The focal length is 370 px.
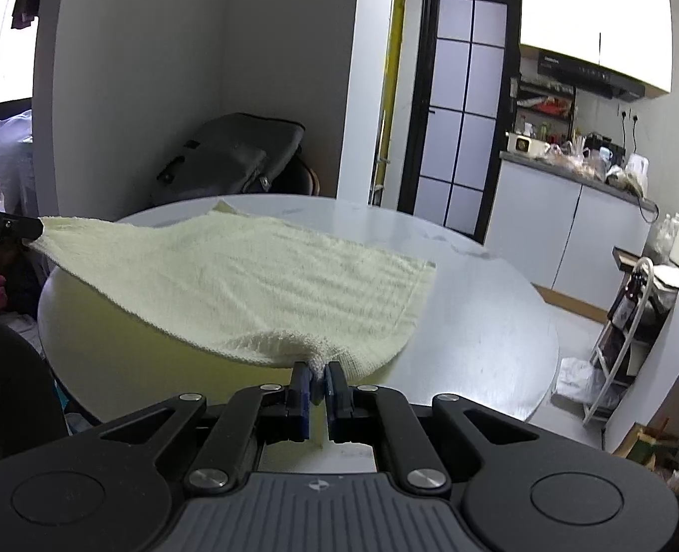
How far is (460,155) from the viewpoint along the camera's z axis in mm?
2465

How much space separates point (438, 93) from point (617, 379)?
2166mm

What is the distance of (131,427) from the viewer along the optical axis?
70mm

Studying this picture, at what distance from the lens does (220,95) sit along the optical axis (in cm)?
111.4

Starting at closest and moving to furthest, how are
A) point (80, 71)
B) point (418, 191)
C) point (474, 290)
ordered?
point (474, 290)
point (80, 71)
point (418, 191)

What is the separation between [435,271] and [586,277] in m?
1.916

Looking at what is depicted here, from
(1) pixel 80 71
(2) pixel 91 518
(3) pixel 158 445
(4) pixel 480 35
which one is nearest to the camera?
(2) pixel 91 518

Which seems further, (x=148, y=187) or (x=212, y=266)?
(x=148, y=187)

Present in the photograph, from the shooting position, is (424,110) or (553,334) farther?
(424,110)

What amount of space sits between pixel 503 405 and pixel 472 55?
2648mm

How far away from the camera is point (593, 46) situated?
1.407 m

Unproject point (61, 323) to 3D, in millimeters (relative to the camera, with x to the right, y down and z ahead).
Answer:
(-229, 38, 241)

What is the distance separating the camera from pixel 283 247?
0.420 meters

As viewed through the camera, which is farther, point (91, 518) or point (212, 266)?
point (212, 266)

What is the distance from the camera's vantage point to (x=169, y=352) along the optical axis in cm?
23.7

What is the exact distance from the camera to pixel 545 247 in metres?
1.894

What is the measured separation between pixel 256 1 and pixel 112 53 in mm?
498

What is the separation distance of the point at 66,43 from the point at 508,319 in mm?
1073

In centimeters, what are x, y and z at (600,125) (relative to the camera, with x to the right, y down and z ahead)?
(171.4, -97.9, 181.9)

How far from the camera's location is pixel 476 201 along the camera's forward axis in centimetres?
252.8

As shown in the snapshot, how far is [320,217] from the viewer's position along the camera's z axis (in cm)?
56.9

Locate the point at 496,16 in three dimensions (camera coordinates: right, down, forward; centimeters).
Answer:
(111.8, -180.6, 194.2)

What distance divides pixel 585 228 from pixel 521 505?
2.174 m
